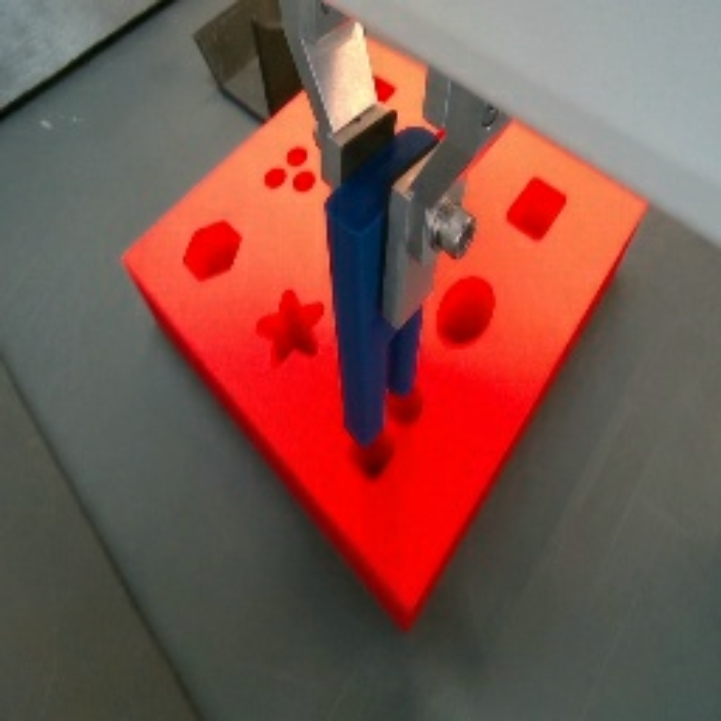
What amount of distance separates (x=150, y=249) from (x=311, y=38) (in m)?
0.20

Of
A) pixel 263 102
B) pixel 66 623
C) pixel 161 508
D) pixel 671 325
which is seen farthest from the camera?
pixel 263 102

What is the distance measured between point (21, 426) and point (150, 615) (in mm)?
123

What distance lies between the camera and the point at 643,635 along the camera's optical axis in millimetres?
212

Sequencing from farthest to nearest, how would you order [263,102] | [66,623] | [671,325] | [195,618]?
[263,102]
[671,325]
[195,618]
[66,623]

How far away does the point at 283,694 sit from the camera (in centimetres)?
21.3

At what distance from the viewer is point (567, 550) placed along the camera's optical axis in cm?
23.0

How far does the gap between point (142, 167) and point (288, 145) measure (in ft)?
0.53

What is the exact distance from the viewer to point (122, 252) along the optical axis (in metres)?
0.34

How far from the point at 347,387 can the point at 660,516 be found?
188 millimetres

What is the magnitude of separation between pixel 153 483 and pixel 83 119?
308mm

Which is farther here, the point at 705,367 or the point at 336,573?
the point at 705,367

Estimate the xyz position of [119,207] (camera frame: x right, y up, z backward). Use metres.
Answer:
(-0.192, 0.097, -0.362)

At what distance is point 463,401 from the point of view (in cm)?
21.5

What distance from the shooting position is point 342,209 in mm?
122

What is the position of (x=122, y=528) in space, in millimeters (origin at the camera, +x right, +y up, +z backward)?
(-132, -71, -252)

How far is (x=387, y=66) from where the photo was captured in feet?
1.09

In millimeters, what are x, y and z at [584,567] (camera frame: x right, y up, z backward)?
(120, -79, -226)

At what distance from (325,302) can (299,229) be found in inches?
1.81

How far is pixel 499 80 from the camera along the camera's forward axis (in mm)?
66

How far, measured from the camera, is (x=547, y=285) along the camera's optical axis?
0.24 metres

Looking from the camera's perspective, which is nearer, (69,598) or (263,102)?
(69,598)
